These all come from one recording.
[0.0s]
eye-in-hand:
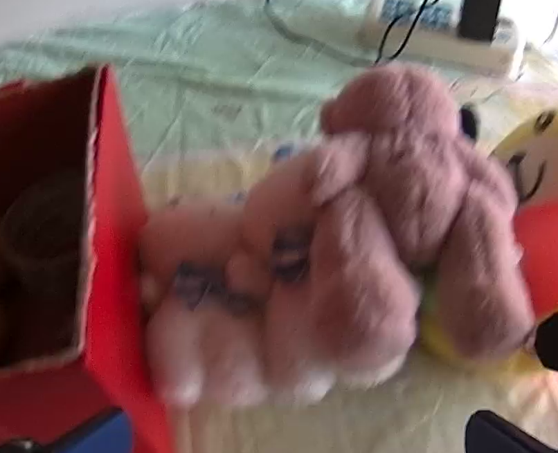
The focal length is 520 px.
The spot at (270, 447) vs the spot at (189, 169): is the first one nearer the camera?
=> yep
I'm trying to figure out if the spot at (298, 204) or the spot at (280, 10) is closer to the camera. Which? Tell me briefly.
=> The spot at (298, 204).
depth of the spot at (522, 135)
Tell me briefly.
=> 28.5 cm.
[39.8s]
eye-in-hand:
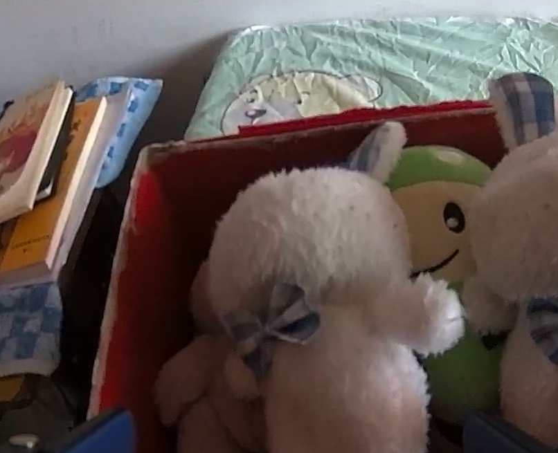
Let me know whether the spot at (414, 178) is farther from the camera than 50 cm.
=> nope
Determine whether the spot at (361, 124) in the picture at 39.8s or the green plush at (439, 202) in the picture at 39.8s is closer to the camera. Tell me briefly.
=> The green plush at (439, 202) in the picture at 39.8s.
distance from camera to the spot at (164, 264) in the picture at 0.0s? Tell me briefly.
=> The camera is 24.5 cm from the spot at (164, 264) in the picture at 0.0s.
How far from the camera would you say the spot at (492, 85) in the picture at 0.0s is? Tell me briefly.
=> 47.0 cm or so.
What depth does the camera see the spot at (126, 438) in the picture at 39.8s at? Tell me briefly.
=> Depth: 12.5 cm.
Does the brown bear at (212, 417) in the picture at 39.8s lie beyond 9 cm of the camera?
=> yep
